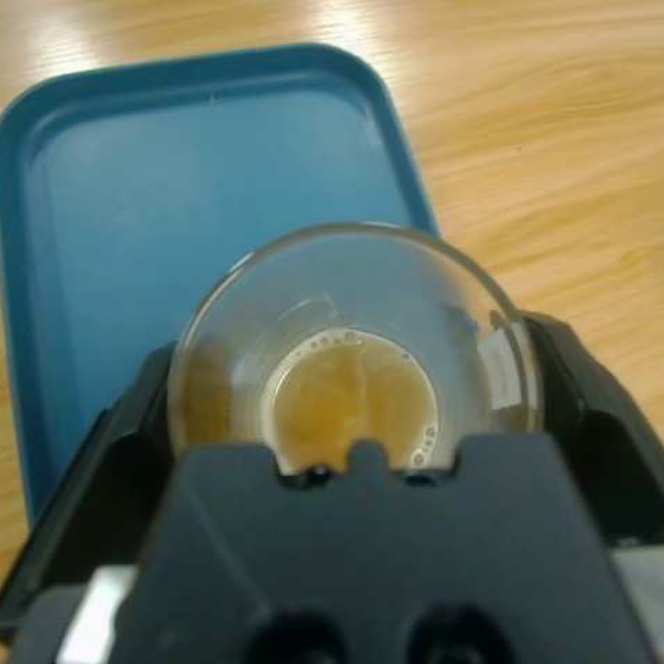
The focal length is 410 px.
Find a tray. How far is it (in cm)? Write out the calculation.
Location: (140, 176)
Edges: (4, 323), (366, 65)
Size in the image = √((366 - 4)² + (323 - 65)²) = 445 px
Actual size ≈ 18.9 cm
Depth = focal length × actual size / size in the image = 410 × 18.9 / 445 = 17.4 cm
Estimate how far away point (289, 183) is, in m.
0.186
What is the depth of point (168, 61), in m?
0.181
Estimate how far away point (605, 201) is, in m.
0.206
